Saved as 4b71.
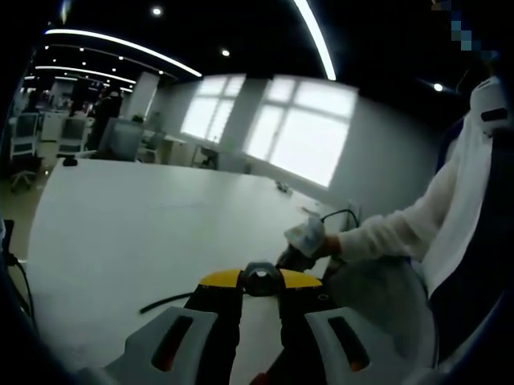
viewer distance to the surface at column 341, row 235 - 1.2 feet.
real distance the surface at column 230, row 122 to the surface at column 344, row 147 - 7.4 feet.
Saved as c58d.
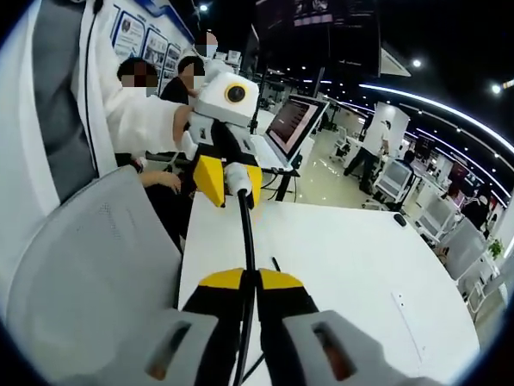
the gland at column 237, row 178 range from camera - 0.5 feet.
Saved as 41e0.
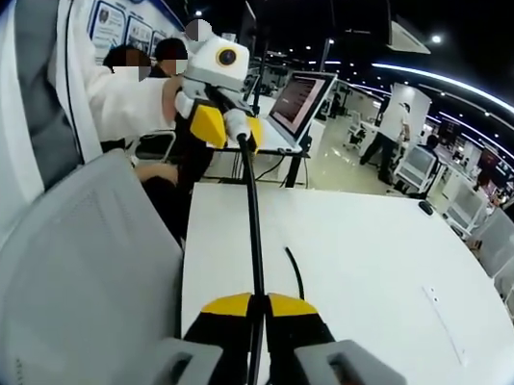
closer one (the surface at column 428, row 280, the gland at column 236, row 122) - The gland at column 236, row 122.
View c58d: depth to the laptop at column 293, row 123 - 2.0 feet.
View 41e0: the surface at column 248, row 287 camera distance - 1.1 feet.
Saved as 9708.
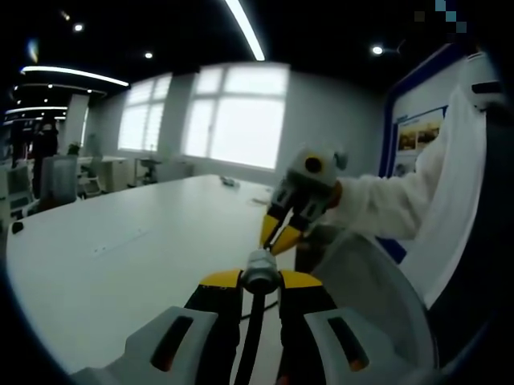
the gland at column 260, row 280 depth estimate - 0.3 feet.
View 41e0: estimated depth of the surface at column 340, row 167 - 10.7 feet.
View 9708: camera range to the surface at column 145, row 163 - 8.4 feet.
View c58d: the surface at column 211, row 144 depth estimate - 0.6 feet.
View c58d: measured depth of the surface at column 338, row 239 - 1.8 feet.
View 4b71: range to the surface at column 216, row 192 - 3.2 feet.
